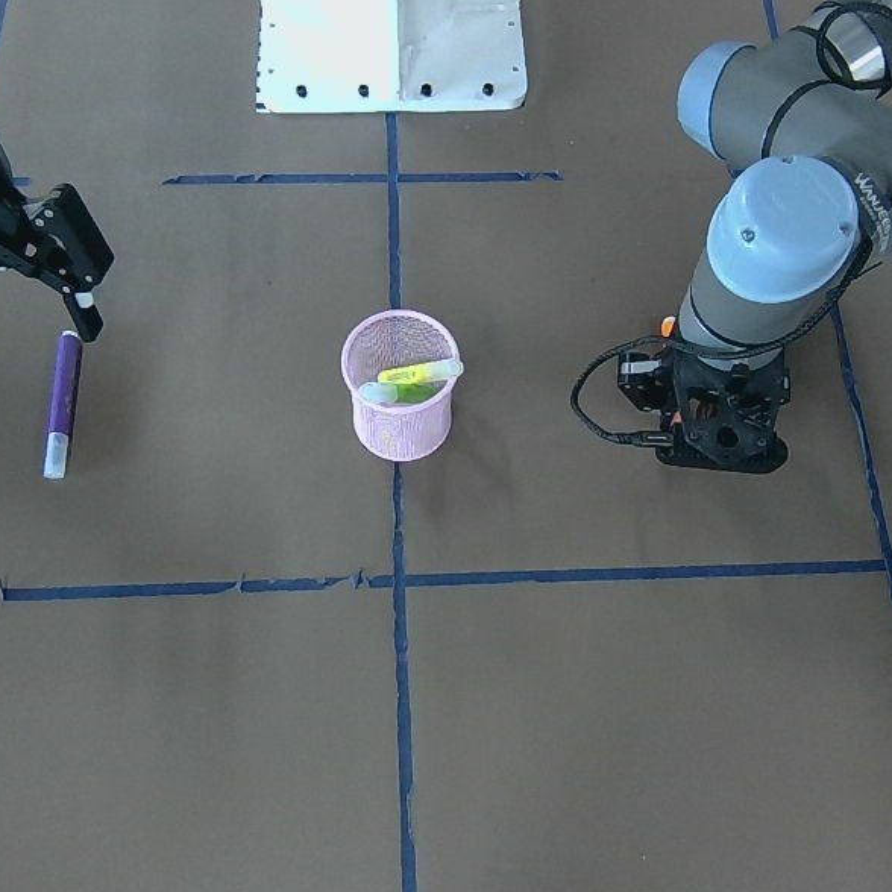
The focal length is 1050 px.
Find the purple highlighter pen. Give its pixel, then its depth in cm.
(65, 384), 88.1 cm
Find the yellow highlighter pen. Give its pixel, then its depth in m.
(408, 373), 0.842 m
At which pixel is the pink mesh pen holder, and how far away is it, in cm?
(381, 342), 85.7 cm
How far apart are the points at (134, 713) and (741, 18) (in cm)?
90.6
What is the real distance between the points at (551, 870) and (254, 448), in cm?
40.7
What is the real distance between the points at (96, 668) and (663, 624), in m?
0.44
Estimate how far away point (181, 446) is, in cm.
87.7
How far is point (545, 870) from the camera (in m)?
0.75
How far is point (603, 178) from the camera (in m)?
1.01
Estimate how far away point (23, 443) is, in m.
0.87
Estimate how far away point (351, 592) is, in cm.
82.9
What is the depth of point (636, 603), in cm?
83.8
